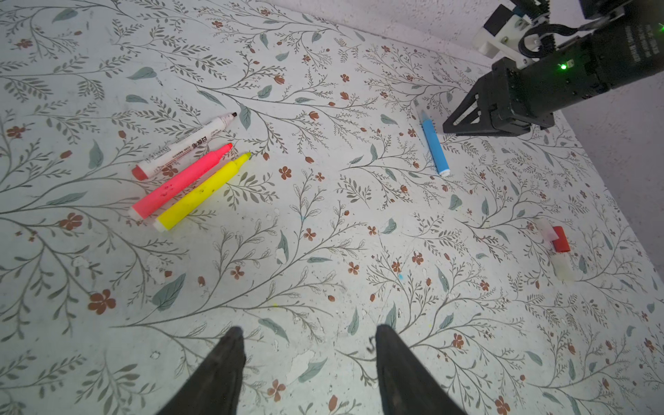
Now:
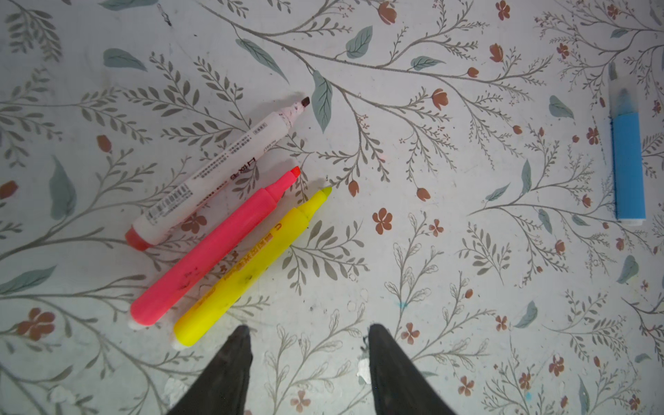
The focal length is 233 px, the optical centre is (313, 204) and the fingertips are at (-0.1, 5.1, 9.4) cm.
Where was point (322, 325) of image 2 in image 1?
[250, 228]
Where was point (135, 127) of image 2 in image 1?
[140, 127]
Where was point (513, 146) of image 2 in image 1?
[362, 137]
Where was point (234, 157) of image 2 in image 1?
[194, 135]
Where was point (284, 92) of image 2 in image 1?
[223, 112]
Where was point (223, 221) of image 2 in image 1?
[187, 167]
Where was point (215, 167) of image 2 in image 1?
[183, 139]
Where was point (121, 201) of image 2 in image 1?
[129, 160]
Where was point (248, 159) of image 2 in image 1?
[202, 137]
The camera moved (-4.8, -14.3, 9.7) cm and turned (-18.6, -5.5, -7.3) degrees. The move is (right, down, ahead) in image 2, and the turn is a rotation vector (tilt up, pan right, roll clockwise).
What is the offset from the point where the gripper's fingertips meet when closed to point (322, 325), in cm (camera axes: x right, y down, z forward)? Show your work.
Same point in image 1: (250, 228)
Lens distortion: small
Without the rotation = (250, 228) rotated by (18.6, 5.5, 7.3) degrees = (275, 145)
Disparity in y = 145 − 325 = -180 px
Pixels from centre = 145 − 204 = -59 px
Depth = (focal length × move down − pixels from centre × move ahead) ÷ disparity = (233 × (-14.3) − (-59) × 9.7) ÷ (-180) = (-3331.9 − (-572.3)) ÷ (-180) = -2759.6 ÷ (-180) = 15.3 cm
Right of the camera ≈ 0.6 cm
Down from the camera ≈ 7.5 cm
From the fingertips = (right, down, depth) − fingertips = (0.6, 7.5, 15.3) − (-0.1, 5.1, 9.4) = (0.7, 2.4, 5.9) cm
Between the fingers? no
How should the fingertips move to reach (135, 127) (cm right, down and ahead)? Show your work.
Same point in image 1: (140, 127)
Lens distortion: small
Without the rotation = (140, 127) rotated by (18.6, 5.5, 7.3) degrees = (161, 14)
Disparity in y = 14 − 127 = -113 px
Pixels from centre = 14 − 204 = -190 px
Depth = (focal length × move down − pixels from centre × move ahead) ÷ disparity = (233 × (-14.3) − (-190) × 9.7) ÷ (-113) = (-3331.9 − (-1843)) ÷ (-113) = -1488.9 ÷ (-113) = 13.2 cm
Right of the camera ≈ -10.0 cm
Down from the camera ≈ -4.1 cm
From the fingertips = (right, down, depth) − fingertips = (-10.0, -4.1, 13.2) − (-0.1, 5.1, 9.4) = (-9.9, -9.2, 3.8) cm
Between the fingers? no
